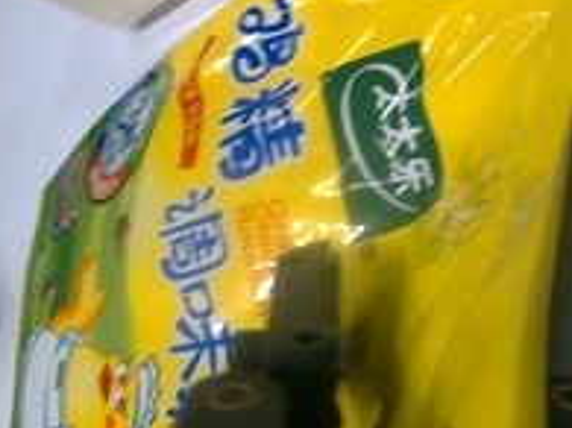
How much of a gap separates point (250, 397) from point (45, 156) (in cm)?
26.0

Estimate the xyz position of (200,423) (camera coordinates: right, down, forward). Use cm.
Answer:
(-0.9, 2.2, 6.7)

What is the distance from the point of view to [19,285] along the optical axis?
0.917 ft

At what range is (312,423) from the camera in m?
0.075

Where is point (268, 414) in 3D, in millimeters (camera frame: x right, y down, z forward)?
(-2, 22, 68)

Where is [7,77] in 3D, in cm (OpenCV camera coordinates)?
(-17.1, -8.3, 40.6)

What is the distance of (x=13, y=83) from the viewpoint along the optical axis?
15.28 inches

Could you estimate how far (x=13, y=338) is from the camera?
26.6 centimetres

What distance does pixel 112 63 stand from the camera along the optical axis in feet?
0.877

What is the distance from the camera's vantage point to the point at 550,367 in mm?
92

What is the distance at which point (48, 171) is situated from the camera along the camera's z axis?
0.959 feet

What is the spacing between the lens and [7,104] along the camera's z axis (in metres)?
0.388

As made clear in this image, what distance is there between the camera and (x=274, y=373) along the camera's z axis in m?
0.075
